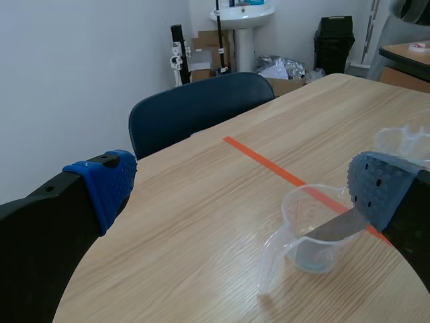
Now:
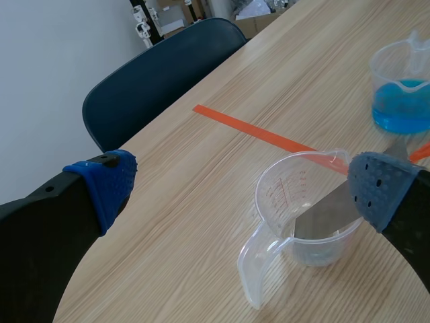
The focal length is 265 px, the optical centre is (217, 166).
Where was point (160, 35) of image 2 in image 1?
[189, 70]
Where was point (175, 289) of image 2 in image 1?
[195, 270]
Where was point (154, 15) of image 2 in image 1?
[189, 53]
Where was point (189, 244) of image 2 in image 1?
[210, 239]
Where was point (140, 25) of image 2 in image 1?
[174, 58]
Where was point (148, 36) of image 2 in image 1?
[179, 68]
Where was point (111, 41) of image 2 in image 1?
[147, 64]
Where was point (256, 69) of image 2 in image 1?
[280, 121]
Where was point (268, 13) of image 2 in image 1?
[286, 78]
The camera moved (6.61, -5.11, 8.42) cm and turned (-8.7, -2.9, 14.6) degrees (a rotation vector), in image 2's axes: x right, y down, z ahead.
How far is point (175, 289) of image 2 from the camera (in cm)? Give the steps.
Match in image 1: (195, 270)
Lens distortion: small
Corrected for the turn = (195, 270) rotated by (8.7, 2.9, -14.6) degrees = (230, 227)
Parallax in y = 227 - 289 = -62 px
Pixels from centre = 227 - 166 = 61 px
Depth = (focal length * move down - pixels from centre * move ahead) / parallax = (265 * (-5.11) - 61 * 8.42) / (-62) = (-1354.15 - 513.62) / (-62) = -1867.77 / (-62) = 30.1 cm
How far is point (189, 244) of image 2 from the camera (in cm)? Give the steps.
Match in image 1: (210, 239)
Lens distortion: small
Corrected for the turn = (210, 239) rotated by (8.7, 2.9, -14.6) degrees = (236, 195)
Parallax in y = 195 - 244 = -49 px
Pixels from centre = 195 - 166 = 29 px
Depth = (focal length * move down - pixels from centre * move ahead) / parallax = (265 * (-5.11) - 29 * 8.42) / (-49) = (-1354.15 - 244.18) / (-49) = -1598.33 / (-49) = 32.6 cm
